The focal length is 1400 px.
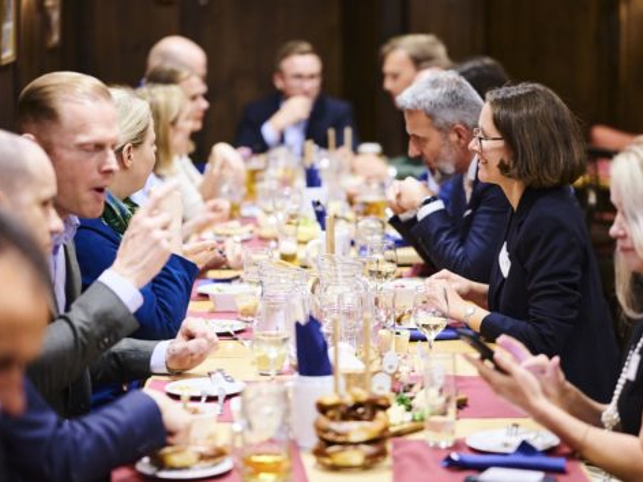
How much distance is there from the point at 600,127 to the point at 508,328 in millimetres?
6766

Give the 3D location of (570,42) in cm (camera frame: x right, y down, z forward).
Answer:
(190, -152, 1074)

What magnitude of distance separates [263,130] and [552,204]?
5109 millimetres

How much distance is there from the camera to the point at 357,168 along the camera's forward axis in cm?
787

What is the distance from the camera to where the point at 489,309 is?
13.9 feet

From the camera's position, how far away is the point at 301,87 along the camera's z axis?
30.4ft

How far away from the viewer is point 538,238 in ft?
12.8

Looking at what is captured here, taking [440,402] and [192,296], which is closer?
[440,402]

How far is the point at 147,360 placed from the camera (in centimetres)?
362

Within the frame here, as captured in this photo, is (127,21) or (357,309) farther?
(127,21)

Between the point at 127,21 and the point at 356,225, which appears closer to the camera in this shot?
the point at 356,225

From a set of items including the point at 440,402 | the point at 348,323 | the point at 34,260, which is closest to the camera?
the point at 34,260

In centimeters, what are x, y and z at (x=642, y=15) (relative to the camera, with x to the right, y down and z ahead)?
(240, -169, 1051)

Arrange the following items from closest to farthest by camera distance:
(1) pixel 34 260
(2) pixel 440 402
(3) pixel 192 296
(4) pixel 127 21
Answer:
(1) pixel 34 260
(2) pixel 440 402
(3) pixel 192 296
(4) pixel 127 21

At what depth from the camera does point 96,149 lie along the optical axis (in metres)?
3.48

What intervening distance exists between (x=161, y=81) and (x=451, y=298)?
3.42 meters

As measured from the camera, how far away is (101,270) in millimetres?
3961

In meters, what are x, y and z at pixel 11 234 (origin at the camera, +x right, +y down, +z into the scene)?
(-0.46, -0.01, 2.07)

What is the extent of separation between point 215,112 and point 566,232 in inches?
290

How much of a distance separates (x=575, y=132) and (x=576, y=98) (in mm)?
6929

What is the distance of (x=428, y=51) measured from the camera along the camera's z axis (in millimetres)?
8515

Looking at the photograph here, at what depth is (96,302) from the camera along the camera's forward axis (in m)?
2.95

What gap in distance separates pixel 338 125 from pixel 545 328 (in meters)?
5.59
